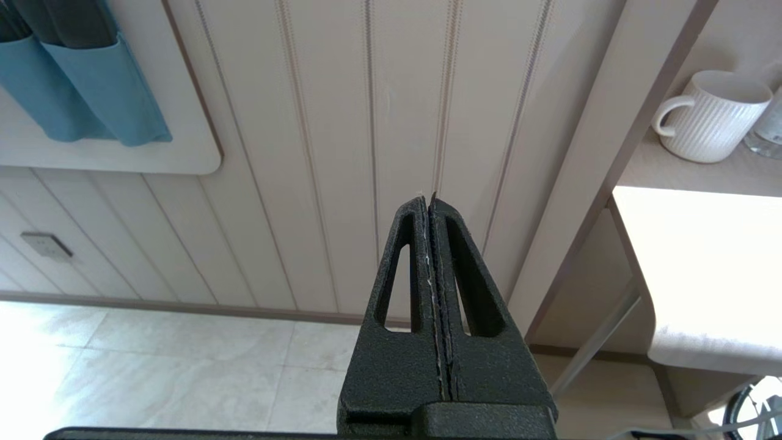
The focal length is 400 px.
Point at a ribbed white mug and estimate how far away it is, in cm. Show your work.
Location: (721, 104)
Endpoints: (683, 91), (742, 137)
Apparent size = sqrt((742 - 683)^2 + (137 - 91)^2) = 75 px
True size: about 8.8 cm
Distance from the camera = focal length * true size / apparent size = 400 * 8.8 / 75 = 46.9 cm
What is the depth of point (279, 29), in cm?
54.4
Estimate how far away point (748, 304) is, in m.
0.386
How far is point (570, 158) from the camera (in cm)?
60.9
